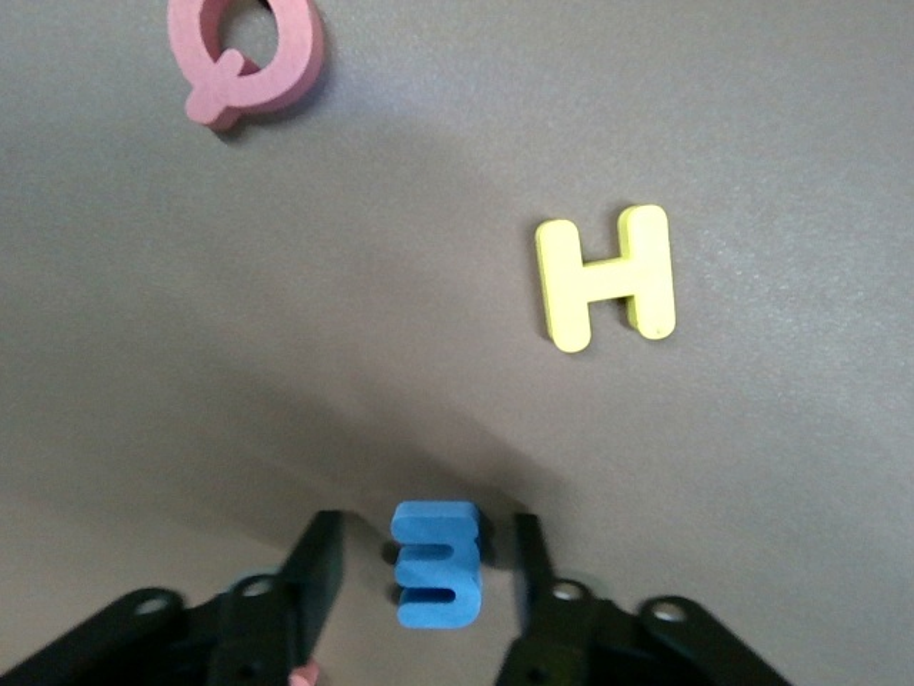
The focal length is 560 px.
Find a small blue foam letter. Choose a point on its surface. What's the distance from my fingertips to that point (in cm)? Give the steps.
Where the fingertips would meet: pixel (426, 558), depth ≈ 16.4 cm
Small blue foam letter: pixel (433, 565), depth ≈ 15.0 cm
Forward = object depth - fingertip depth = 15.0 - 16.4 = -1.4 cm
Right of the fingertips ≈ 0.3 cm
Down from the fingertips ≈ -0.4 cm
Distance = sqrt(forward^2 + right^2 + down^2) = sqrt((-1.4)^2 + 0.3^2 + (-0.4)^2) = 1.5 cm
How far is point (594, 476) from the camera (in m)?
0.150
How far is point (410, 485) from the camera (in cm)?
15.3
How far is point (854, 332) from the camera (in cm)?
13.6
